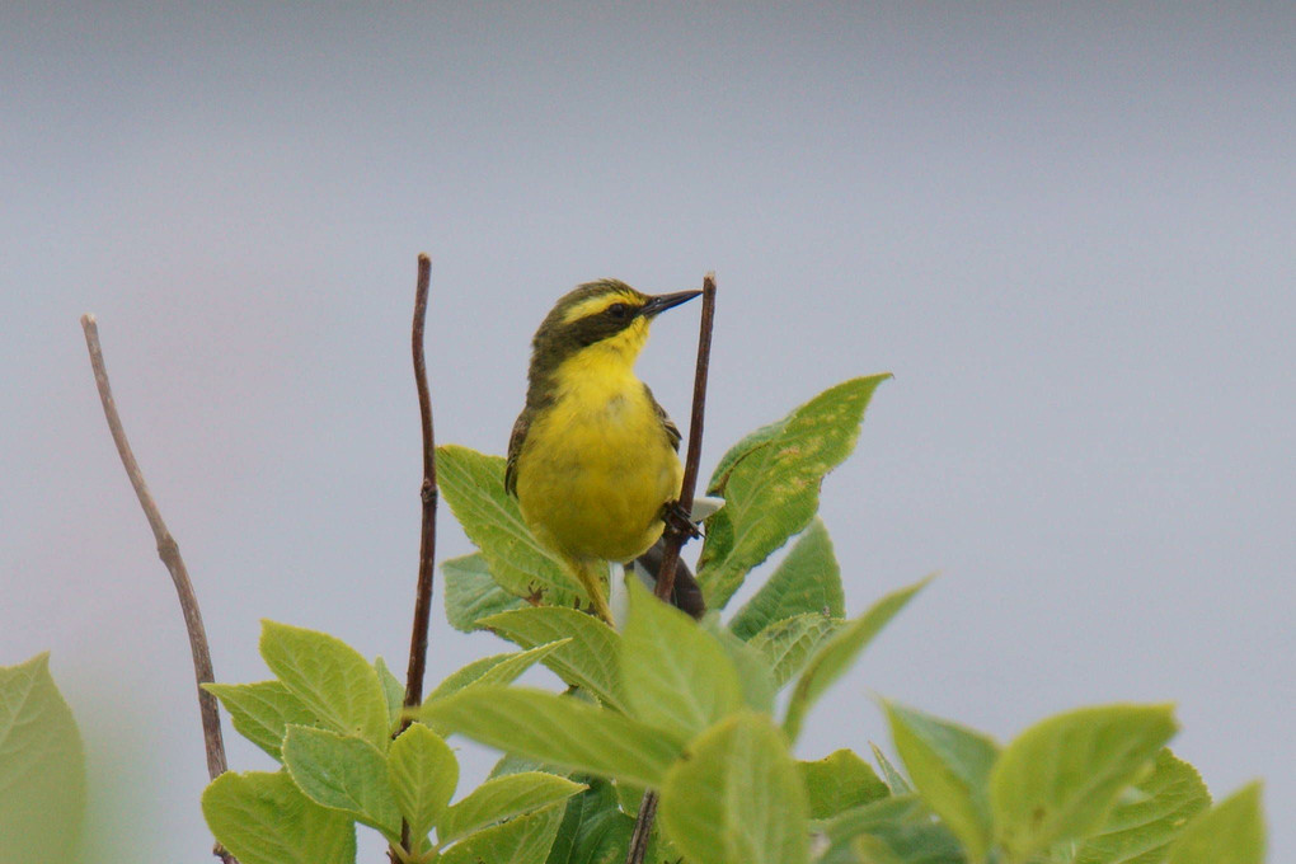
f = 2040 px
Input: How far does the thin bare twig seen at (430,505) lie from the point of view of this shot, in millimeters?
Output: ~550 mm.
Input: Of the leaf with brown spots seen at (778,482) and the spot at pixel (694,667), which one is farther from the camera?
Output: The leaf with brown spots seen at (778,482).
Input: Which sits closer to the camera, the spot at pixel (746,468) or the spot at pixel (671,690), in this frame?
Output: The spot at pixel (671,690).
Input: Where along the depth axis is the green leaf seen at (558,731), counting from the camera, in millimeters?
Output: ~453 mm.
Input: The spot at pixel (14,690): more than 1000 mm from the lens or not? Reply YES or NO.
Output: NO.
Input: Tell me how far it is between the thin bare twig seen at (430,505) and the leaf with brown spots seen at (778,482). Report lengths in millimeters.
Output: ~123 mm.
Input: Please compute the straight-line distance between the spot at pixel (14,690) and the green leaf seen at (558,731). Report lengths in millimeters.
Output: ~134 mm.
Input: What is the Euclidean distance between the spot at pixel (671,690) and the spot at pixel (694,667), in millimeters?
Output: ~7 mm.
